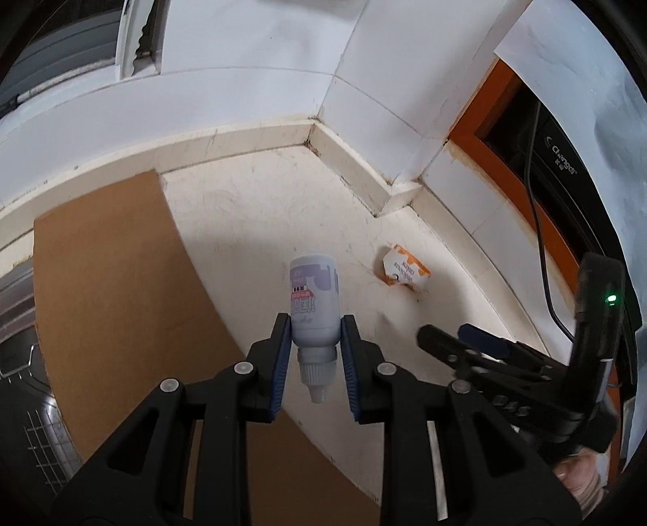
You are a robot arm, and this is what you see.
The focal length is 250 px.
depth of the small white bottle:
11.6 centimeters
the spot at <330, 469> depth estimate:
14.6 centimeters
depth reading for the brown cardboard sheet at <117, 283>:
17.6 centimeters
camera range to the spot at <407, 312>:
26.9 centimeters
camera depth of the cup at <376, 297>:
not in frame
